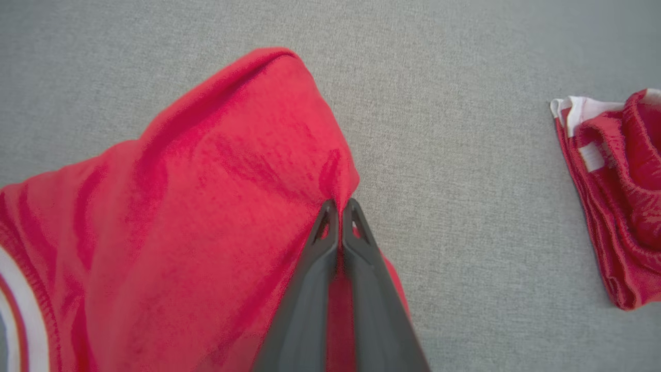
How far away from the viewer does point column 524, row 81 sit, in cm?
Depth: 21.1 cm.
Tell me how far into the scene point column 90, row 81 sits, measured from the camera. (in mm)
Looks like 178 mm.
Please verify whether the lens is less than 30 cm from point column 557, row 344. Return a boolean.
true
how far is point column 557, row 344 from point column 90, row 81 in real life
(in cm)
roughly 37.7 cm
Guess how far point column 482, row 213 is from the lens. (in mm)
It's about 177 mm away.
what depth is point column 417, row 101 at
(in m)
About 0.194 m.
